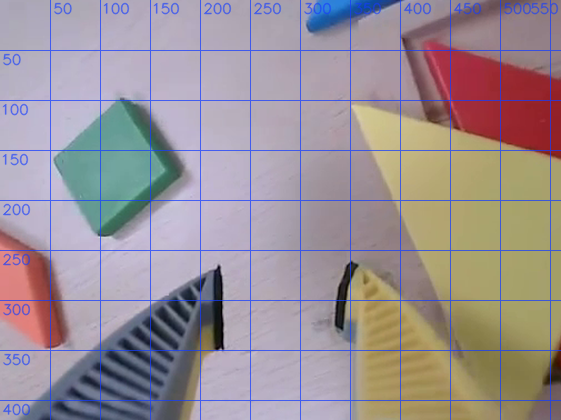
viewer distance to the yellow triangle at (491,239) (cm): 14
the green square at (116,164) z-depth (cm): 17
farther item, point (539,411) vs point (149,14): point (149,14)
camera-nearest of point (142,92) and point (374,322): point (374,322)
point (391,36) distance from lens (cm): 16
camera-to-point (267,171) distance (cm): 16
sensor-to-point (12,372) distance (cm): 19
